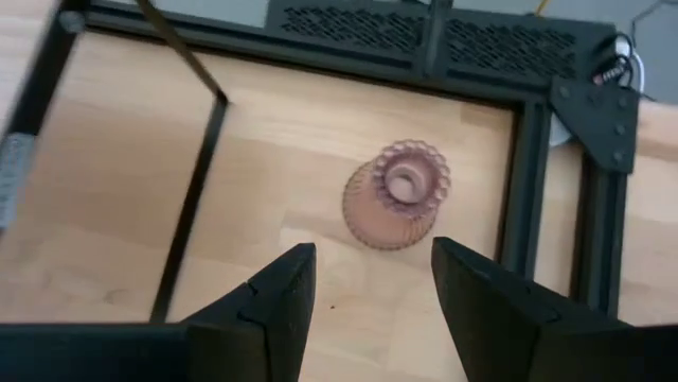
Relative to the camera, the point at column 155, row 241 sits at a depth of 25.6 centimeters.
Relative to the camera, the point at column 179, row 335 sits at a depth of 3.5 centimeters.
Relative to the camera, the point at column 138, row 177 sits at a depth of 26.7 centimeters.
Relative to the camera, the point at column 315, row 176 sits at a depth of 26.2 centimeters.
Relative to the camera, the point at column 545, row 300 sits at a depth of 6.5 centimeters.
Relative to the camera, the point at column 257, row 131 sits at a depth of 27.1 centimeters.
